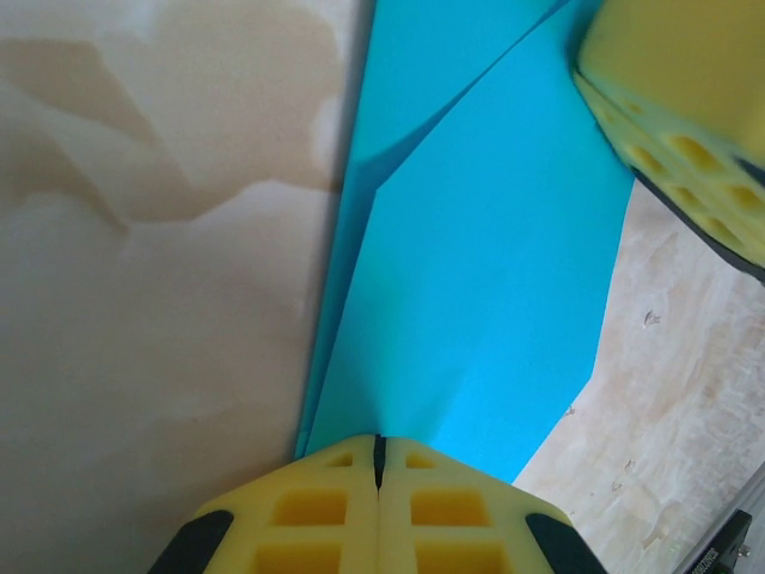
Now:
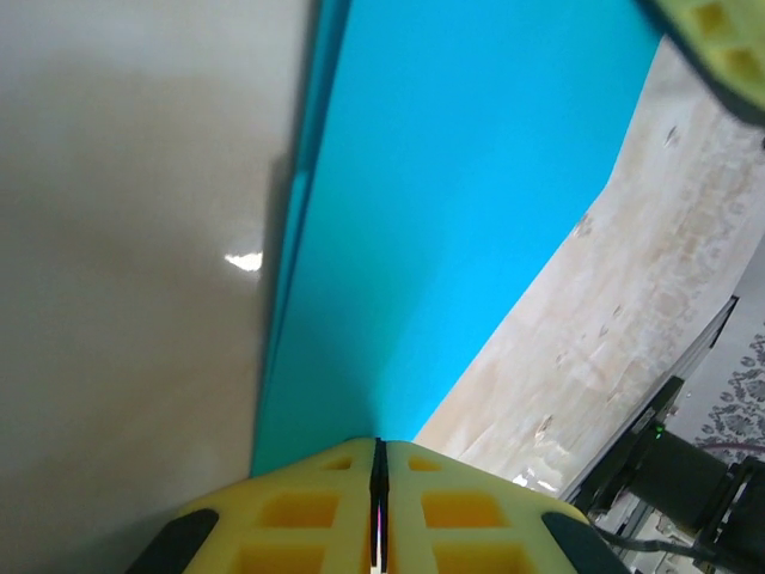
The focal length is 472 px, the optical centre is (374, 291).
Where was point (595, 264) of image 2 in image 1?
[588, 434]
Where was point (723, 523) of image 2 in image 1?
out of view
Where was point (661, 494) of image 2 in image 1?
out of view
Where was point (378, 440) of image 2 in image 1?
on the gripper
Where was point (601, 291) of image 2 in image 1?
[603, 452]
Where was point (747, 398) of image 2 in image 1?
out of view
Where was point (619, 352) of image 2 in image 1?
[645, 500]
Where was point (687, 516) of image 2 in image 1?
out of view
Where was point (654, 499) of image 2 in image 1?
out of view
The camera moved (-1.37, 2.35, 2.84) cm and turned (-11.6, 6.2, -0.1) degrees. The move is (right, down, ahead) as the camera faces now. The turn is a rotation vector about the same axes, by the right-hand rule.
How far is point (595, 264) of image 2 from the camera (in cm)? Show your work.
Same point in image 1: (588, 434)
Lens distortion: small
Without the rotation = (588, 434) rotated by (11.6, -6.2, 0.1) degrees = (522, 331)
Shift in x = 522 - 595 = -73 px
Pixels from centre = 522 - 374 = 148 px
Depth = (focal length × move right - pixels from centre × move ahead) / shift = (472 × (-1.37) - 148 × 2.84) / (-73) = (-646.64 - 420.32) / (-73) = -1066.96 / (-73) = 14.6 cm
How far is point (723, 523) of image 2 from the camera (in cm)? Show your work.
Same point in image 1: out of view, so can't triangulate
Depth by eye ≈ 33.5 cm
